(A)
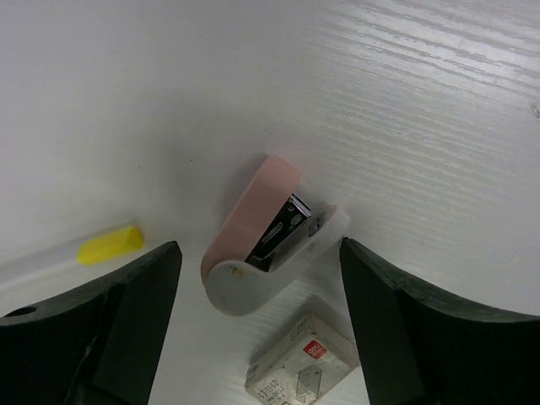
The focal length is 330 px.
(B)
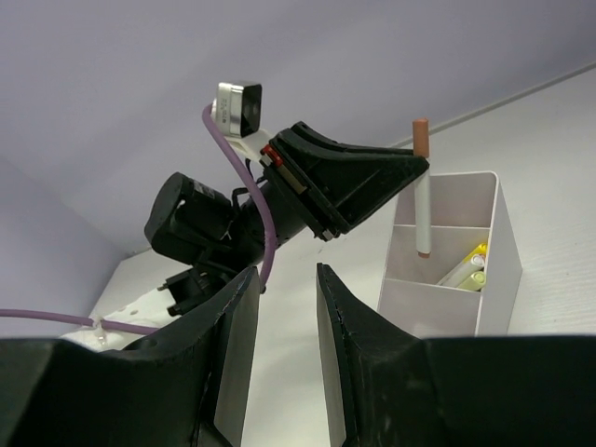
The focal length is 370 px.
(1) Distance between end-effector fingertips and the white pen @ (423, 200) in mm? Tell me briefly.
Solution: 180 mm, roughly.
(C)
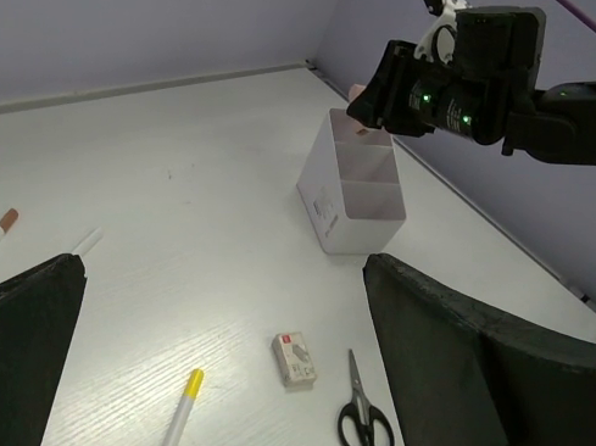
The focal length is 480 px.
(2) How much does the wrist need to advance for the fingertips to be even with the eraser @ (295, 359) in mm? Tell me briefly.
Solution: Estimated 112 mm.
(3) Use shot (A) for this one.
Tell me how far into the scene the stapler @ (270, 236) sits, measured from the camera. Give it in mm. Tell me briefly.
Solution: The stapler @ (270, 236) sits about 137 mm away.
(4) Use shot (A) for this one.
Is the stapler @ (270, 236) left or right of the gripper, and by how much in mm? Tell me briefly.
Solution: 5 mm right or so.
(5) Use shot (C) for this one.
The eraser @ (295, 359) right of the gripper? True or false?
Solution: true
